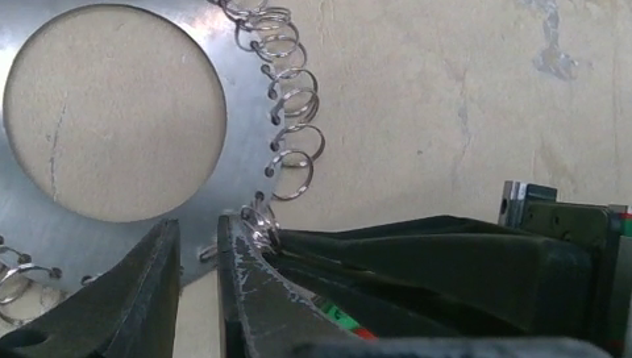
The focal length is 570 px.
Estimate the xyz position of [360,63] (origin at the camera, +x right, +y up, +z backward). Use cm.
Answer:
(2.0, 5.5, -27.4)

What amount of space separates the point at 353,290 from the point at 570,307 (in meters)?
0.070

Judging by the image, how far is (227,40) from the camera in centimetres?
23.8

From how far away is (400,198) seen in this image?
10.92 inches

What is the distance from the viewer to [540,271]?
0.140 meters

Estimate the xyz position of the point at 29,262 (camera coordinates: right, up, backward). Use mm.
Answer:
(-101, -30, -190)

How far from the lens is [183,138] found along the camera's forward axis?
224 millimetres

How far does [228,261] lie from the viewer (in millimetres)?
109

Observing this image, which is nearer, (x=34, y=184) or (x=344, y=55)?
(x=34, y=184)

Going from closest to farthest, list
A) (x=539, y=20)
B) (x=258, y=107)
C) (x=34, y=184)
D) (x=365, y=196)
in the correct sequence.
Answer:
(x=34, y=184) → (x=258, y=107) → (x=365, y=196) → (x=539, y=20)

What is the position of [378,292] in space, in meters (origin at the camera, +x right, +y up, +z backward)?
(0.019, -0.036, -0.189)

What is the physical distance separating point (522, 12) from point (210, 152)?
211 mm

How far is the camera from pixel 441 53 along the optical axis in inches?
11.88

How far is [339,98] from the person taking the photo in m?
0.266

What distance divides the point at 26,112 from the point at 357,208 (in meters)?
0.147

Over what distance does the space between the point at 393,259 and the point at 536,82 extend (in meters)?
0.198

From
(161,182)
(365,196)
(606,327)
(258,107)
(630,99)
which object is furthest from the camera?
(630,99)

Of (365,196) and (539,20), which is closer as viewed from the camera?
(365,196)

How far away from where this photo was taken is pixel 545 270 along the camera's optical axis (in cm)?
13.9

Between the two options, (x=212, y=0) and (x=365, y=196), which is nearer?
(x=212, y=0)

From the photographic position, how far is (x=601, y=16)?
0.373 m

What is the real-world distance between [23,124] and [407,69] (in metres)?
0.183

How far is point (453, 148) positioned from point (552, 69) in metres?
0.094
